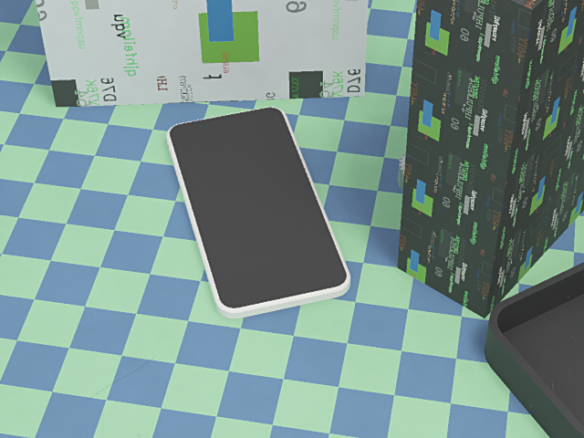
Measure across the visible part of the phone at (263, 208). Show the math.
Actual span: about 7.8 cm
Endpoints: (194, 229), (317, 192)
Span in pixels = sqrt((317 - 194)^2 + (229 - 192)^2) = 128 px
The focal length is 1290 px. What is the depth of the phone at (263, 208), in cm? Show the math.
Distance = focal length * actual span / span in pixels = 1290 * 7.8 / 128 = 78.6 cm
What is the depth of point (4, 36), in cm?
89.1
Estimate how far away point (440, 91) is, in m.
0.629
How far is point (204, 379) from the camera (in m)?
0.688
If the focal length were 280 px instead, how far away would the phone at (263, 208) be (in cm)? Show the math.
Distance = focal length * actual span / span in pixels = 280 * 7.8 / 128 = 17.1 cm
